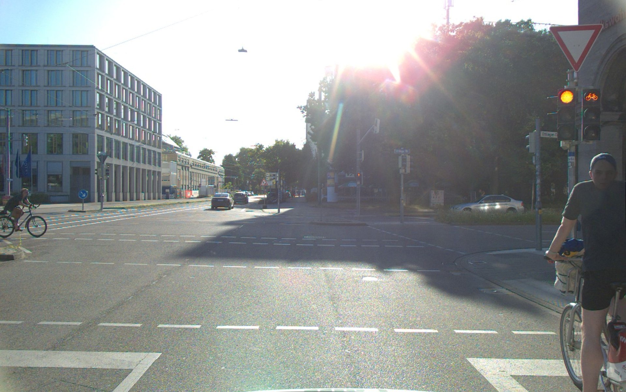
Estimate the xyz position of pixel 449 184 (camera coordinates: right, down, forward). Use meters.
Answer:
(18.33, -1.19, 73.60)

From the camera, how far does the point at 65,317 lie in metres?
6.56

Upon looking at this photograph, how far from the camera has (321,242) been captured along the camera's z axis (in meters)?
16.9

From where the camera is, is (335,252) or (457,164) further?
(457,164)

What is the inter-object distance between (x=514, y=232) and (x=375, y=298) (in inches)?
570

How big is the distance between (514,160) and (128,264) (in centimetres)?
3660

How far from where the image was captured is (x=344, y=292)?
28.0 ft

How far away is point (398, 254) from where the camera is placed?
46.4 feet

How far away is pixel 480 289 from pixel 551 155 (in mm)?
37537

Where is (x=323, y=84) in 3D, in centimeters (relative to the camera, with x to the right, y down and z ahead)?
(50, -1005, 5138)

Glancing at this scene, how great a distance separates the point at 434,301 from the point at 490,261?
5.17 metres

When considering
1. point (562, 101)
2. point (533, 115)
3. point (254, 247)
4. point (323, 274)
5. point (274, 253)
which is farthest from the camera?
point (533, 115)

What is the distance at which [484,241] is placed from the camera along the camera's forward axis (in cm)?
1764

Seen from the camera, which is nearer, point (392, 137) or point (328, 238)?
point (328, 238)

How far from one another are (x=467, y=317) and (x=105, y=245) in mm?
11129

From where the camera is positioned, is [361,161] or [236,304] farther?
[361,161]

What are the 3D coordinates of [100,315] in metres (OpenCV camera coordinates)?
(-2.79, 1.49, 6.74)

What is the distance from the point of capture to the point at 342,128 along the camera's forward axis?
49074 millimetres

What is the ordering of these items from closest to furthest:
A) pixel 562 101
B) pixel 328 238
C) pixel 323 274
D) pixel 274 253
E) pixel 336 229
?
pixel 562 101, pixel 323 274, pixel 274 253, pixel 328 238, pixel 336 229

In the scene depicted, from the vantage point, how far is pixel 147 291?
8.35m

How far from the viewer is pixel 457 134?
42725 mm

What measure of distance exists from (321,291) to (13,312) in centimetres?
441

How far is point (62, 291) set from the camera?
819 cm
